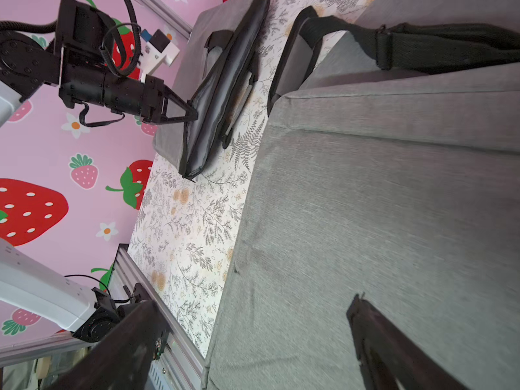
Which direction along the image's vertical axis must the gripper shift to point at the strap at (442, 47)? Format: JSON -> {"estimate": "up"}
Question for the scene: gripper goes 10 centimetres ahead in its facing direction — is the strap at (442, 47) still beyond it? Format: JSON -> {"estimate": true}
For the next grasp on the strap at (442, 47), shift left or shift right? Format: JSON -> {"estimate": "right"}
